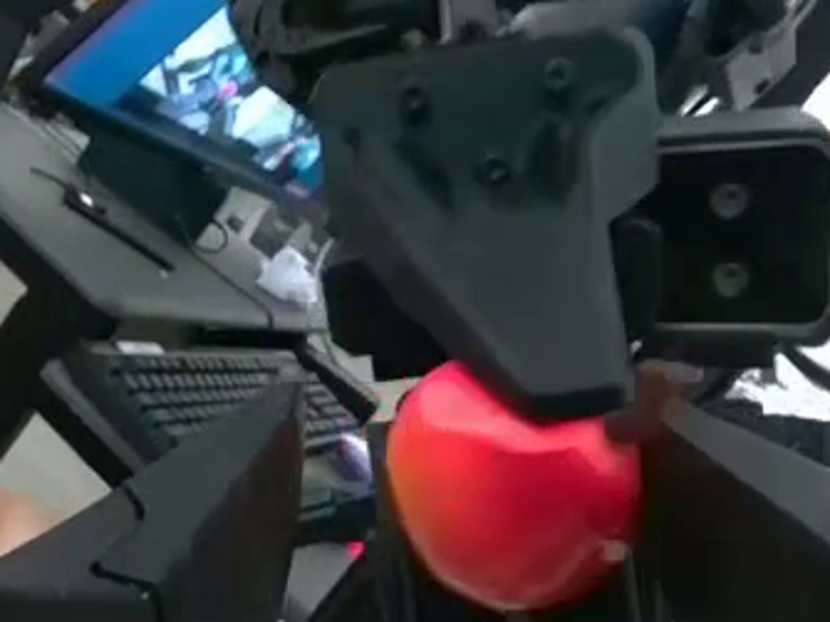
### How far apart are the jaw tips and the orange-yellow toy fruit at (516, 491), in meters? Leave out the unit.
0.016

